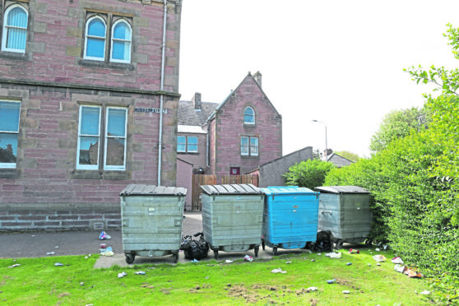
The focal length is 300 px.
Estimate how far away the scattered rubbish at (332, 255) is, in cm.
691.2
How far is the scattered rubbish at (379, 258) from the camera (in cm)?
662.1
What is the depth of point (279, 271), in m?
5.717
